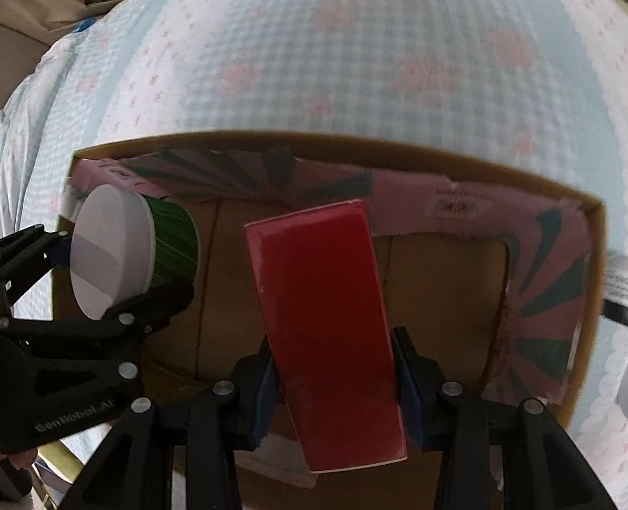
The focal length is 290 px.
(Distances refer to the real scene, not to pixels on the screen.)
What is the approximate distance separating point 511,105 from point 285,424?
273mm

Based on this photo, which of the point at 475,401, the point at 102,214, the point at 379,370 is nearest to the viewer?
the point at 475,401

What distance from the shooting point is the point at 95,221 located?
0.376 feet

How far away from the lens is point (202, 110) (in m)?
0.22

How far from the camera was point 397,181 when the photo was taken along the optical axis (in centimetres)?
10.2

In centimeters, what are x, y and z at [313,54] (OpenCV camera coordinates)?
(-0.4, -17.1, 19.9)

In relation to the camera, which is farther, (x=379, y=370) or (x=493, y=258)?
(x=493, y=258)

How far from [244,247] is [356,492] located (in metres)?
0.17

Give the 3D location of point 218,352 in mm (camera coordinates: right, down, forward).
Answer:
(-74, 73, 199)

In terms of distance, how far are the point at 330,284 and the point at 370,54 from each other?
7.91 inches

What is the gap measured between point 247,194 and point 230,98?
10.8 cm

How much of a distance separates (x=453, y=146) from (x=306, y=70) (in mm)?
132

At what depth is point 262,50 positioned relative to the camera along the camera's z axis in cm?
21.3

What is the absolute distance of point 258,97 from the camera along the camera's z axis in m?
0.21

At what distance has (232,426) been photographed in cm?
6.4

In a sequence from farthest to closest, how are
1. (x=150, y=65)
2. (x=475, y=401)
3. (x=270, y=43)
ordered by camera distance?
(x=150, y=65) → (x=270, y=43) → (x=475, y=401)

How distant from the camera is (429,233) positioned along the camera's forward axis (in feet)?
0.54

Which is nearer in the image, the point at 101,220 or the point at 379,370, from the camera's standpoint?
the point at 379,370

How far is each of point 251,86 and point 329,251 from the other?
199 millimetres

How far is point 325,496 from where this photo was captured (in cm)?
10.3

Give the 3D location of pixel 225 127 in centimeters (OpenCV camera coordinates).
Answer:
(-7.6, -10.7, 21.4)

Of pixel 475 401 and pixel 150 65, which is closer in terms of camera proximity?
pixel 475 401

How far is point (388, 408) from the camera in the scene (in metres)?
0.09
